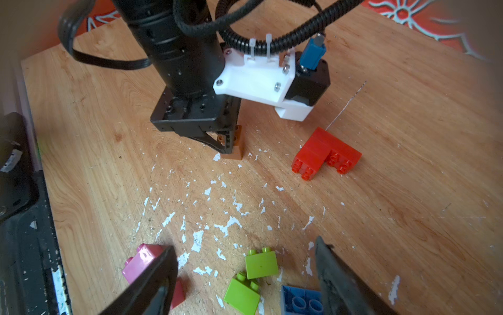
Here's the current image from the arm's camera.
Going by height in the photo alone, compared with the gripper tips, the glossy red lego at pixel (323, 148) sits higher.
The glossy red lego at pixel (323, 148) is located 18 cm from the end effector's fingertips.
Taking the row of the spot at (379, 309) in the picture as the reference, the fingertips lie above it.
